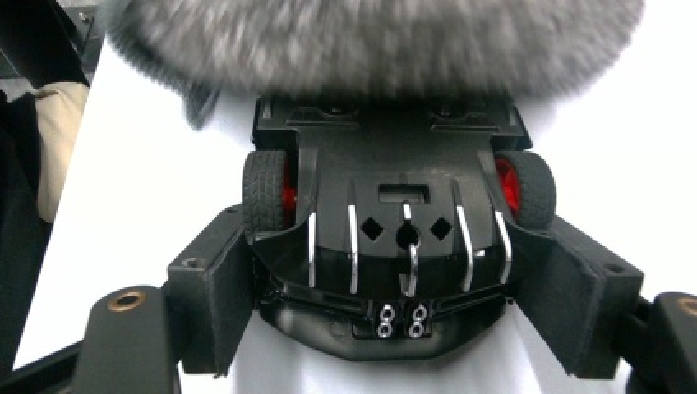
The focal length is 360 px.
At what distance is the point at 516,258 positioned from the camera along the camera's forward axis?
72mm

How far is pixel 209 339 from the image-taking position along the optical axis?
6.5cm

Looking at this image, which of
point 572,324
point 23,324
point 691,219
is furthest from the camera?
point 23,324

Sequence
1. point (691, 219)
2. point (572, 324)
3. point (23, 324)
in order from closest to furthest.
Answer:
point (572, 324), point (691, 219), point (23, 324)

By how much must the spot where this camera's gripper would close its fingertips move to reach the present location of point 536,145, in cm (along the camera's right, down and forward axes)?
(5.9, -2.5, 1.5)

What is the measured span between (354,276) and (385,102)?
0.132ft

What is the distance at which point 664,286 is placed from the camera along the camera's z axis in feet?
0.335

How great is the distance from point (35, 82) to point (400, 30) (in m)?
0.515

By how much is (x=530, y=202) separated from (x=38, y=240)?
239 mm

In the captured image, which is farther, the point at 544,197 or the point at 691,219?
the point at 691,219

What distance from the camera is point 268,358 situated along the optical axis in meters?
0.085

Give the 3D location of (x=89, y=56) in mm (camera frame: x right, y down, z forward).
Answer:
(-802, -435, 1099)

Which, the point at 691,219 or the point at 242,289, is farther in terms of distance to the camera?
the point at 691,219

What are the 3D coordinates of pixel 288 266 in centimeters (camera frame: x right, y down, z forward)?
(-1.2, 1.4, 7.1)

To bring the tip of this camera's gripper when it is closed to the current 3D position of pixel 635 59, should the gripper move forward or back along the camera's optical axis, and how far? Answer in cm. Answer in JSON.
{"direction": "forward", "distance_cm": 3.6}

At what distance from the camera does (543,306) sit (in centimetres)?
7.5

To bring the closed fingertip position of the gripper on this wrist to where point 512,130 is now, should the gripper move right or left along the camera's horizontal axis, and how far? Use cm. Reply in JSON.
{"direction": "right", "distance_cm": 2.9}

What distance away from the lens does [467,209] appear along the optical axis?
2.81 inches

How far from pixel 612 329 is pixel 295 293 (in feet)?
0.201

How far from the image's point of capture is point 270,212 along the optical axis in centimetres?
7.3

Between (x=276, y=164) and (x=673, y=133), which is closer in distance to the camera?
(x=276, y=164)

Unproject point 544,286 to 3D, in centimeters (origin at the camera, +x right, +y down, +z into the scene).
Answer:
(4.1, 1.9, 7.5)

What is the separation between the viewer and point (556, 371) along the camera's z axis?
9.4 cm

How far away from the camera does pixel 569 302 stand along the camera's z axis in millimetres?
68

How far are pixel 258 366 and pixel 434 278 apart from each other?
5.0 centimetres

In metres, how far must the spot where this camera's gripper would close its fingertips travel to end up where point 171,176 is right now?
0.070

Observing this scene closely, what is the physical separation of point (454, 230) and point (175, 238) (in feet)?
0.278
